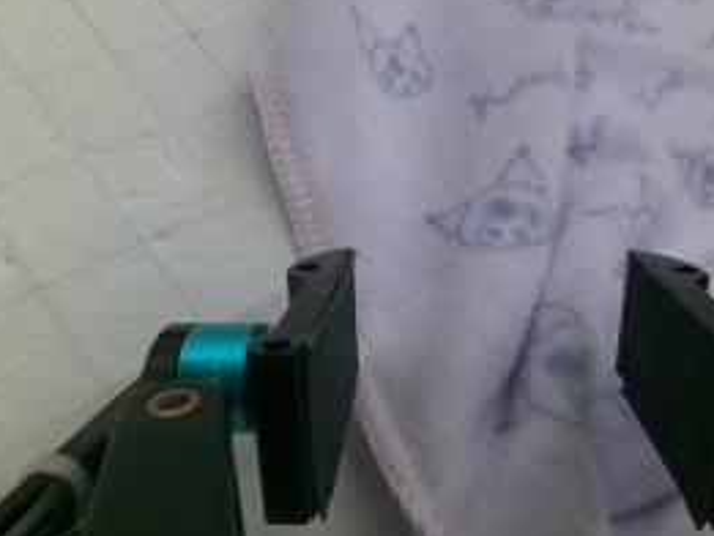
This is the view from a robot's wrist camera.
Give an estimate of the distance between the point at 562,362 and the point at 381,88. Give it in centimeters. 7.7 centimeters
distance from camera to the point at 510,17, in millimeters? 159 millimeters
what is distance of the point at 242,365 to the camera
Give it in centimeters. 7.5 centimeters
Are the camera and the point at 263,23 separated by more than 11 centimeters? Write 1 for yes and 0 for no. 1
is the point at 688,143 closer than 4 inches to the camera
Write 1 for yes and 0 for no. 0
